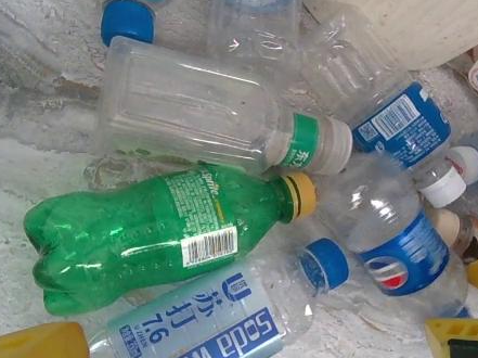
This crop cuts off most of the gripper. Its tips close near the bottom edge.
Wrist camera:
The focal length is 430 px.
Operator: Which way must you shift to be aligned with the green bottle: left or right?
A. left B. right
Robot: A
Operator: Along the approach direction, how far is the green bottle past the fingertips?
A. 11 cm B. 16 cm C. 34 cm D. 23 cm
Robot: A
